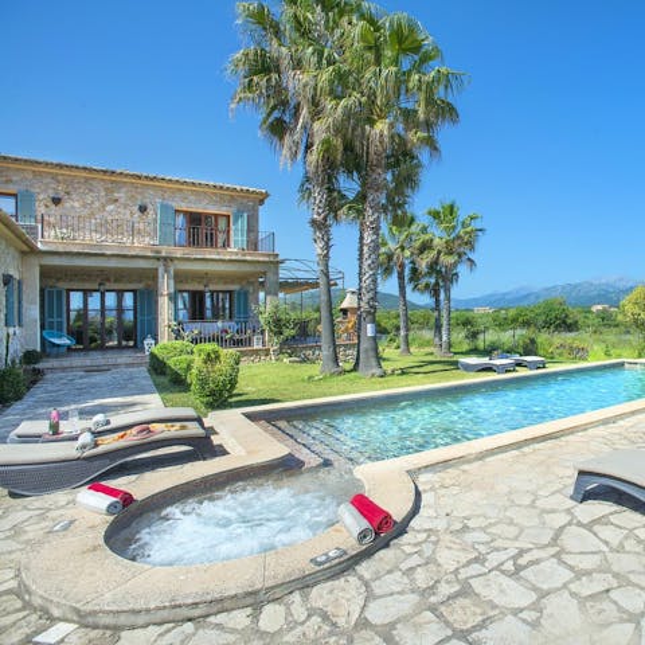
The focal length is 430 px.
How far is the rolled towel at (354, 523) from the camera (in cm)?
326.2
